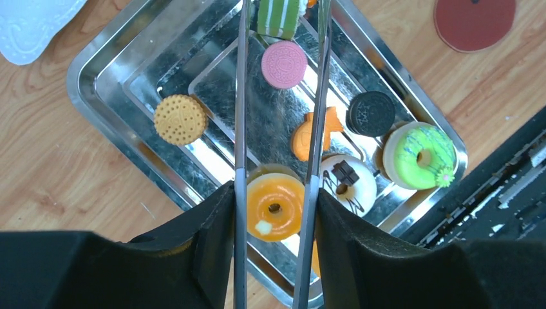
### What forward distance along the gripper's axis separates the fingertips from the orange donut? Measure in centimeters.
5.4

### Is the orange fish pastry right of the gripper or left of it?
right

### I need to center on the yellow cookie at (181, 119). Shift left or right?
left

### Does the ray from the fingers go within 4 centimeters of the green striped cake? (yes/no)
Yes

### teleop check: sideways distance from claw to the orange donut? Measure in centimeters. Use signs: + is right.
-0.2

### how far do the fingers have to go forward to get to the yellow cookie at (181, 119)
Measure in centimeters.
11.4

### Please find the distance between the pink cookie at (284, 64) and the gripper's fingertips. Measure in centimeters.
16.1

